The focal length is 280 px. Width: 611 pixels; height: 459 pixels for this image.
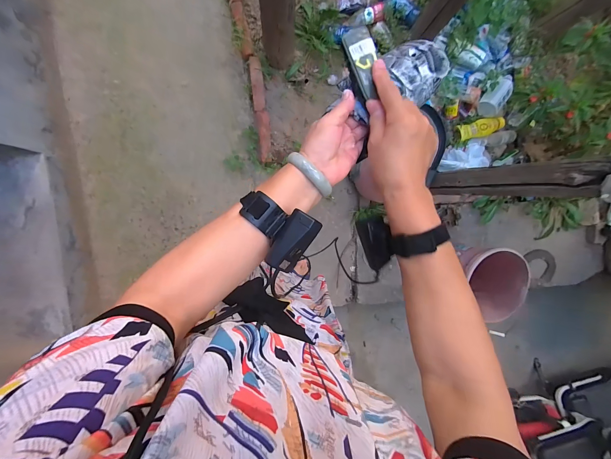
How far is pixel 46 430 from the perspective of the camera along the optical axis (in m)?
0.150

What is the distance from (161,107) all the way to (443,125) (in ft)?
4.586

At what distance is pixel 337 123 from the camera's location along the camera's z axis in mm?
342

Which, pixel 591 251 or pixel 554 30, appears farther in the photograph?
pixel 591 251

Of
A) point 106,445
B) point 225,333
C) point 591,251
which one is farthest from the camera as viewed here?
point 591,251

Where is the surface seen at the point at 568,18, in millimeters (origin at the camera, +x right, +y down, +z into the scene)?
(1176, -940, 1235)

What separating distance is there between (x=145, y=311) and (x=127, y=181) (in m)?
1.270

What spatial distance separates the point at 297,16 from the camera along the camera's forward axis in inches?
51.06

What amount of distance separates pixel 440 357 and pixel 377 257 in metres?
0.128

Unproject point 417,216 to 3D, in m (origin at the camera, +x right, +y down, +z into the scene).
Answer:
(0.130, -0.015, 0.320)

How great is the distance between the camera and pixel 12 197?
1085 millimetres

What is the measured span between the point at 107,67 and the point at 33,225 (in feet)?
2.526

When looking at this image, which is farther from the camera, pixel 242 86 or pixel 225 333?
pixel 242 86

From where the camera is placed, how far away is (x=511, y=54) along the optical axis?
1.406m

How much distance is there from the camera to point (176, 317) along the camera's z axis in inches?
11.13

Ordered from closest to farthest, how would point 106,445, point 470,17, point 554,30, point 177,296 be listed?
point 106,445, point 177,296, point 470,17, point 554,30

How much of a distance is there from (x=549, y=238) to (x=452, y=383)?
188.7 cm

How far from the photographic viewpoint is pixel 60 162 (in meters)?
1.232

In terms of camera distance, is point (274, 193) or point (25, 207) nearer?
point (274, 193)

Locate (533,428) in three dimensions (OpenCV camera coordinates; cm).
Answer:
(136.0, 118.8, 164.9)

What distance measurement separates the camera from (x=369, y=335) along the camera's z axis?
180.8cm

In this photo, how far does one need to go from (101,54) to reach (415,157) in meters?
1.583

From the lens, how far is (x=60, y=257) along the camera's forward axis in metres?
1.134
